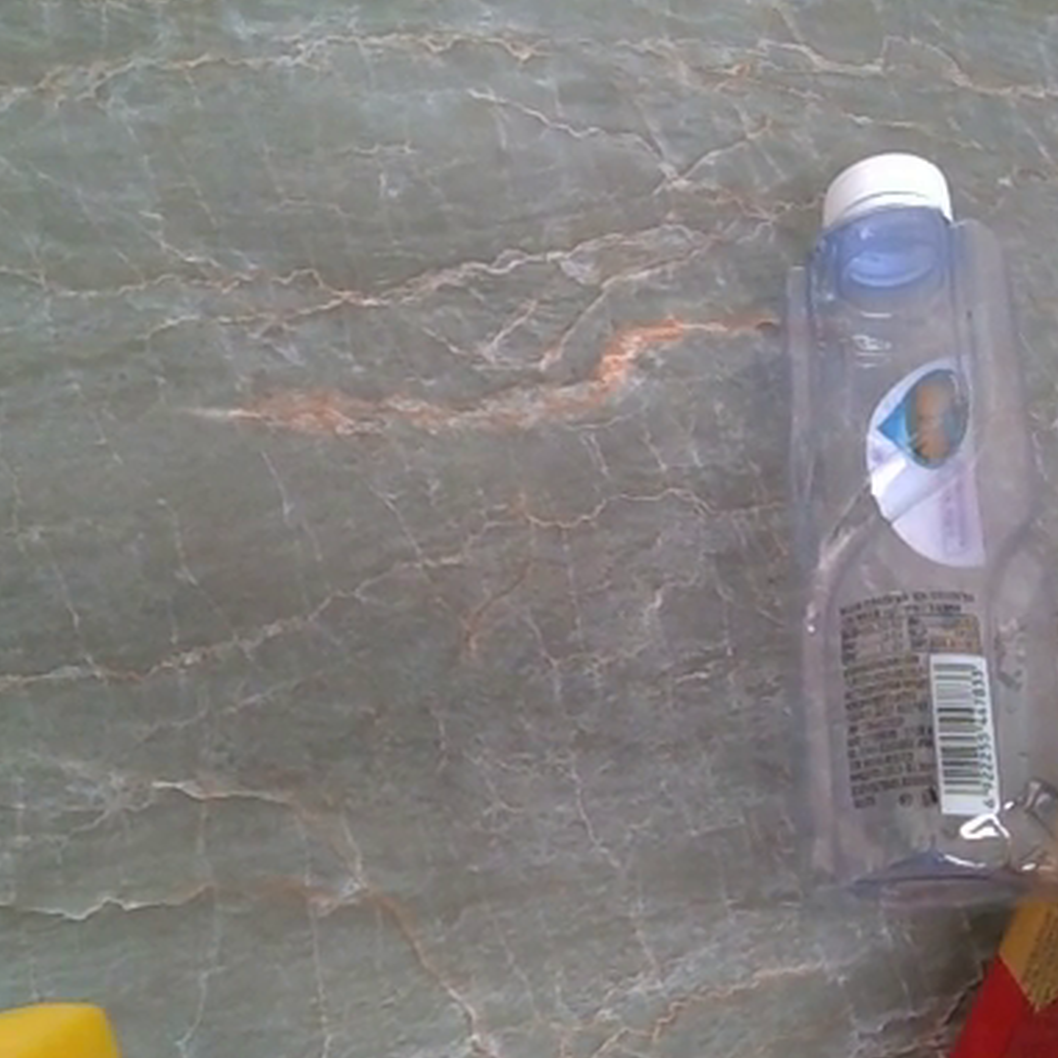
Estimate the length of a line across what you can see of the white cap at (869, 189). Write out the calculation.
Actual size ≈ 2.9 cm
Edges: (826, 192), (945, 184)
Size in pixels = √((945 − 826)² + (192 − 184)²) = 119 px
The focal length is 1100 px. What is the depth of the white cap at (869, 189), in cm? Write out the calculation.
Depth = focal length × actual size / size in pixels = 1100 × 2.9 / 119 = 26.8 cm
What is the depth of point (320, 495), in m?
0.228
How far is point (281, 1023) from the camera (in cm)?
19.2
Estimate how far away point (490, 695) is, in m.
0.226
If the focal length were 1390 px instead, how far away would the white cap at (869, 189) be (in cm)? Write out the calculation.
Depth = focal length × actual size / size in pixels = 1390 × 2.9 / 119 = 33.9 cm
